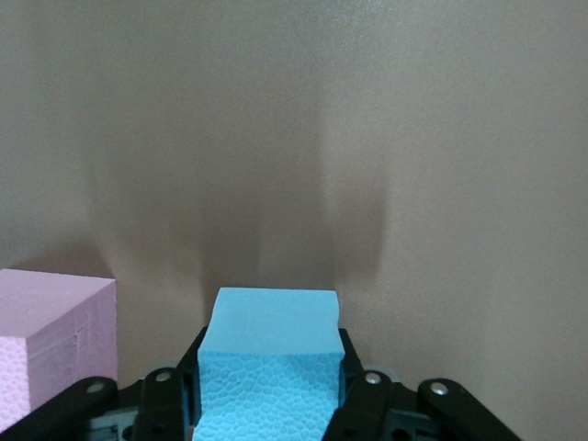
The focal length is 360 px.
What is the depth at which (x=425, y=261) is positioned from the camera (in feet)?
0.581

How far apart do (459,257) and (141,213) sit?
0.160 meters

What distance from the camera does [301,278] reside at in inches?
7.11

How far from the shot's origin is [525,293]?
0.179m

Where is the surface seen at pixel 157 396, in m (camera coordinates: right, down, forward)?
(-0.040, 0.050, 0.102)

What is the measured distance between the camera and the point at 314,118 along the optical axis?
0.166 meters

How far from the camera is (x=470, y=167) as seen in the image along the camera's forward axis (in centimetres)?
16.8

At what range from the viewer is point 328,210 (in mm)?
174

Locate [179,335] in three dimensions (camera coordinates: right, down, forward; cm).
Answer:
(-6.2, 5.9, 18.8)

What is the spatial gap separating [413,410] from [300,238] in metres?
0.092

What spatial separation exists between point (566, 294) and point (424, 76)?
5.12 inches

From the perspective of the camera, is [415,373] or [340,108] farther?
[415,373]

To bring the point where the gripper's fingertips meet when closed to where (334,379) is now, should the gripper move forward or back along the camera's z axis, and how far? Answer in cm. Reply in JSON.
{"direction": "back", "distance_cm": 3.9}

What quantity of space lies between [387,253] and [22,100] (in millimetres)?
190

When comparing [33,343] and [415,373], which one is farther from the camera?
[415,373]

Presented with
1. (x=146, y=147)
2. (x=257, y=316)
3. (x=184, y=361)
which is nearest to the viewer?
(x=184, y=361)

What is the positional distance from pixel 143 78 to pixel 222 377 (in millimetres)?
135

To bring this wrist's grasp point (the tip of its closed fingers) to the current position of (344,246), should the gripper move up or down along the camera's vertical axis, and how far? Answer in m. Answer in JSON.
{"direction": "up", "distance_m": 0.051}

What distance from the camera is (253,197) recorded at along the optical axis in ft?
0.569

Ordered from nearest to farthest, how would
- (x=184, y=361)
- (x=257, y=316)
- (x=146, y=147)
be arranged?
(x=184, y=361), (x=257, y=316), (x=146, y=147)

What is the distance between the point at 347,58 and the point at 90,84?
0.120 m

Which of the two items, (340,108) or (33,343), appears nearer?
(33,343)

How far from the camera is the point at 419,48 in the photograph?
0.159 meters

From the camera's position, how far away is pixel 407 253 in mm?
177

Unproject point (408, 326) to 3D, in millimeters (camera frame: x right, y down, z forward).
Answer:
(58, 53, 184)

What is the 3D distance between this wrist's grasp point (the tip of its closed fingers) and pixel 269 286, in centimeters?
3.6

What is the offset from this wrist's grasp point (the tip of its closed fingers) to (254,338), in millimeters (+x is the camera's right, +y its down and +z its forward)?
(-5, -20, -34)
